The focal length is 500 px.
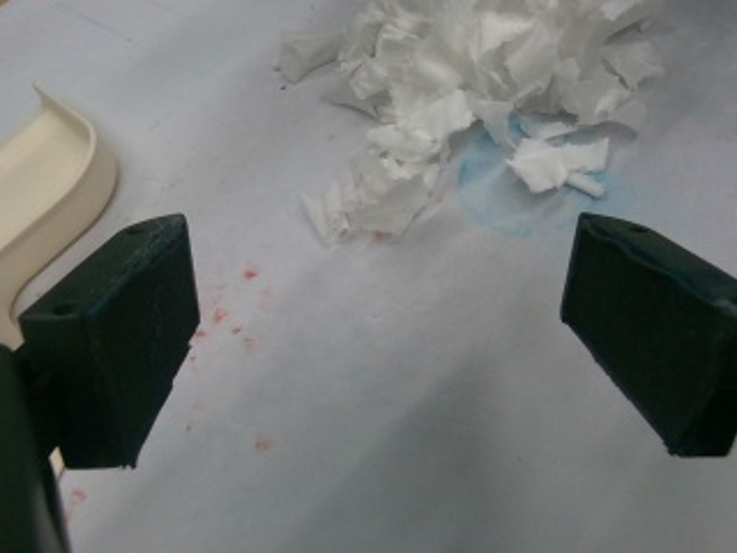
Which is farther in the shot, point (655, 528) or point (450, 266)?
point (450, 266)

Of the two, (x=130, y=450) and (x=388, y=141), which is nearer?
(x=130, y=450)

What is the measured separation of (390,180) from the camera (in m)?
0.177

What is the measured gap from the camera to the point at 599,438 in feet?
0.402

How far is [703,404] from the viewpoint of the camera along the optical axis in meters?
0.072

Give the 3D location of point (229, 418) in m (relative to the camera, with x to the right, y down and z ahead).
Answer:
(-0.041, 0.042, 0.146)

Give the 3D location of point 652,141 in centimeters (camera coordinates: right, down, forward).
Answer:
(9.2, -4.4, 16.3)

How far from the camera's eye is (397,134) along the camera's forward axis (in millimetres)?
189

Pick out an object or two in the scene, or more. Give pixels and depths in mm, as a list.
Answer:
- scraps (464, 79): 197 mm
- pale blue stain (512, 197): 164 mm

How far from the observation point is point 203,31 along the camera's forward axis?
0.862 feet

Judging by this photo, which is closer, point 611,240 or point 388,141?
point 611,240

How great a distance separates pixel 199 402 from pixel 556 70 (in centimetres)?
17.0

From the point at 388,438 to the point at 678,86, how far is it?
153mm

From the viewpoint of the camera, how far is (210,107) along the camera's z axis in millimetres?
226

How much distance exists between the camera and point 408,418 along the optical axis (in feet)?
0.442

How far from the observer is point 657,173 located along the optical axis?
0.157m

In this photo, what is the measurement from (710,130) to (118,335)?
179 millimetres

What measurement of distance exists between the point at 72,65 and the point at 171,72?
2.96 inches
